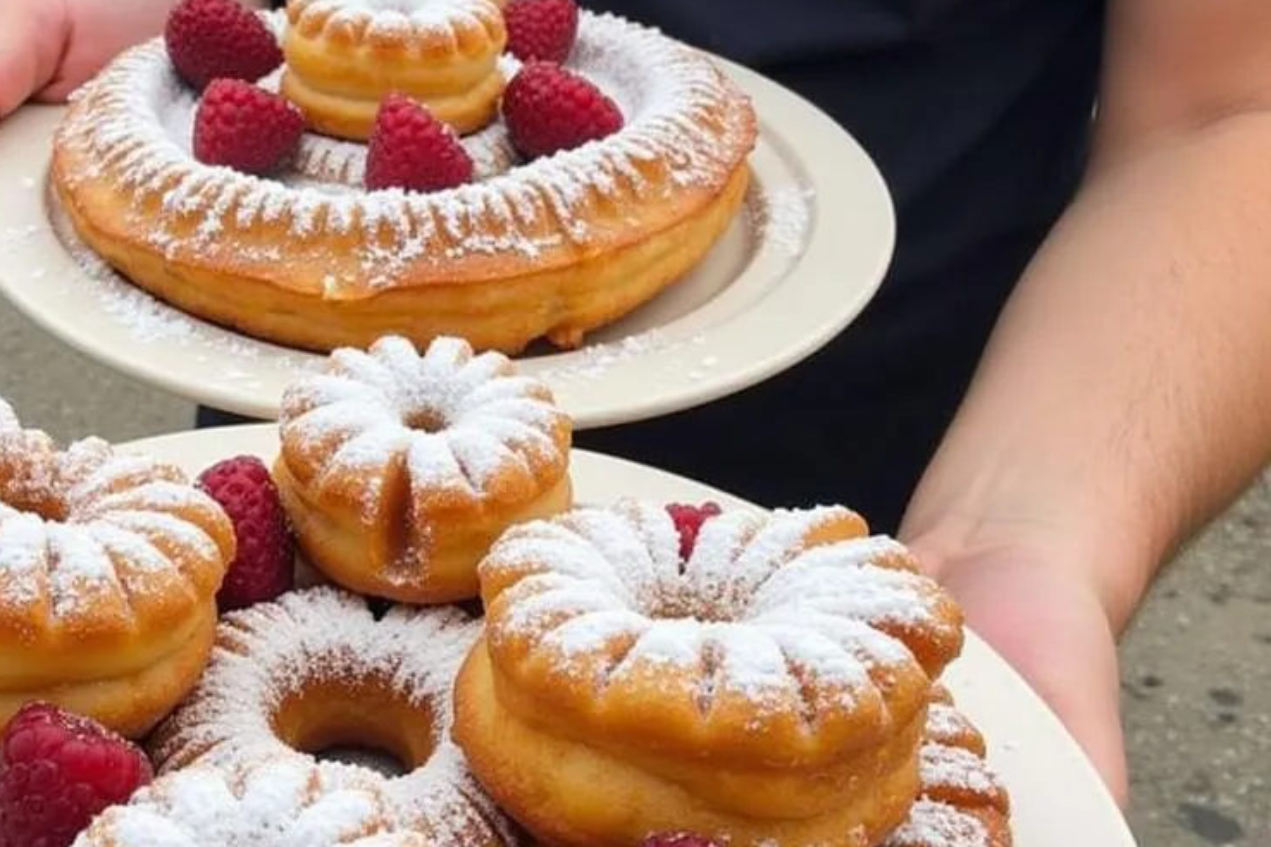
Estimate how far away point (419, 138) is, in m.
0.496
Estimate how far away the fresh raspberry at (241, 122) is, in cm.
51.3
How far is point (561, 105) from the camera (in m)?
0.525
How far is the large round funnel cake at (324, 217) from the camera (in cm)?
48.0
